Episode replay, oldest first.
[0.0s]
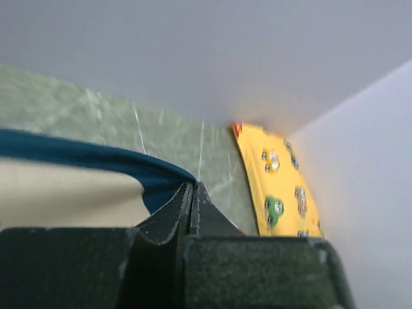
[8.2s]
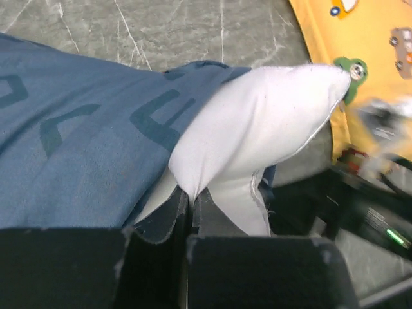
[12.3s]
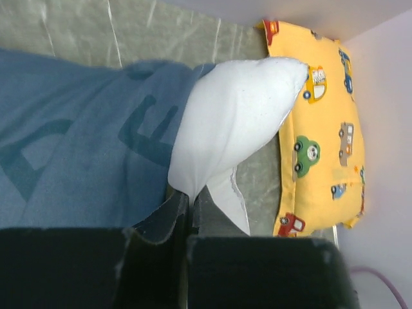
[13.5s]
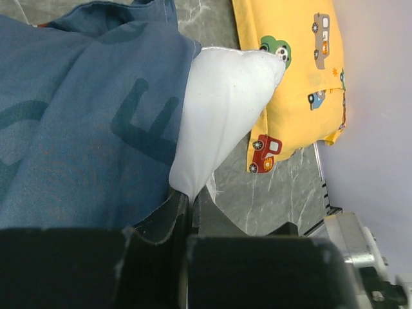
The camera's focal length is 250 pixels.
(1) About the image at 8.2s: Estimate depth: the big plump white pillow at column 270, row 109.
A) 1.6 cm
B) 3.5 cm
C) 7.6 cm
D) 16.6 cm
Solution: D
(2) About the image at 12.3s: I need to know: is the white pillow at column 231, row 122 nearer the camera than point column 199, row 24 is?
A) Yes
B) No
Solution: A
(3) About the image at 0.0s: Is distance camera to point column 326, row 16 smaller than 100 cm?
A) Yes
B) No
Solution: A
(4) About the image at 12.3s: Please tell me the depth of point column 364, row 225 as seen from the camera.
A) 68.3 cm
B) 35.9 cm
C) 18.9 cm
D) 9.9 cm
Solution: A
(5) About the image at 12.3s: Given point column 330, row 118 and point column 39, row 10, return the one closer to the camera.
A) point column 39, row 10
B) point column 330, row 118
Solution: A
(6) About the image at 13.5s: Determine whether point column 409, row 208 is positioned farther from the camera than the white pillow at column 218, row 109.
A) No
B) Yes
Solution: B
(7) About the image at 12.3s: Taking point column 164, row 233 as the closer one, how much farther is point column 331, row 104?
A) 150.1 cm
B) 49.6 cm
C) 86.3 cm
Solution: B
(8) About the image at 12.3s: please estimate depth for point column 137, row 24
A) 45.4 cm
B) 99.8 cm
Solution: A
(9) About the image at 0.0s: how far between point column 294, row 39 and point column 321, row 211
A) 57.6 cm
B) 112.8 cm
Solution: A
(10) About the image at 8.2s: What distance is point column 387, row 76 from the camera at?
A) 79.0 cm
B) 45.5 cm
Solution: B
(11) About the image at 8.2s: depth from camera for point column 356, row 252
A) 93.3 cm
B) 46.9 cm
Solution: B
